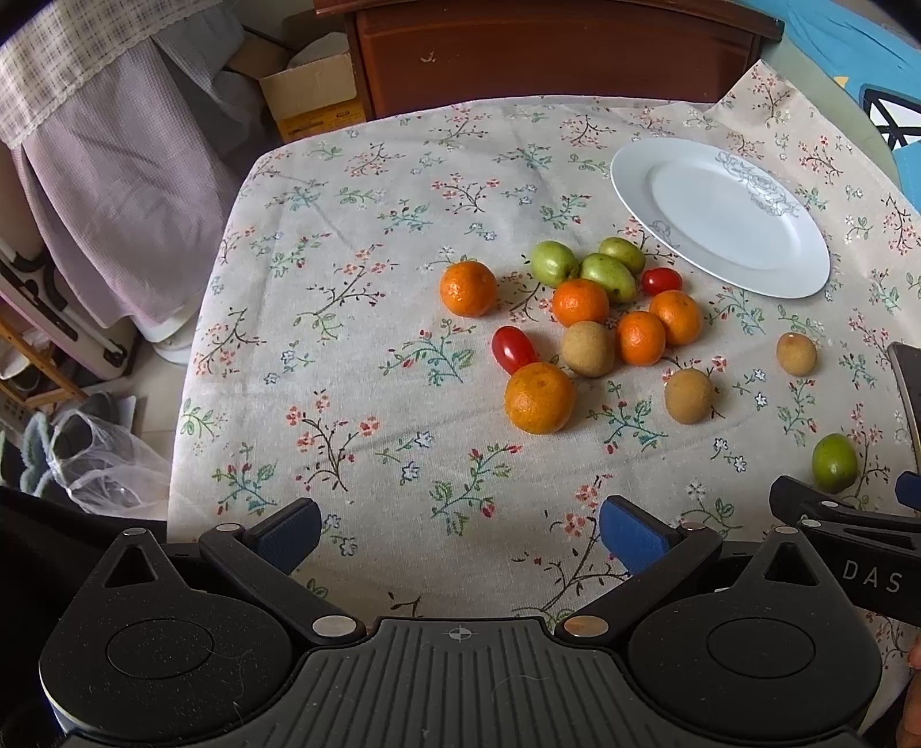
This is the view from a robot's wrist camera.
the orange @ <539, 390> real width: 3.2 centimetres
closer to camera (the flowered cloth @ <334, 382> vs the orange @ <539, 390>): the orange
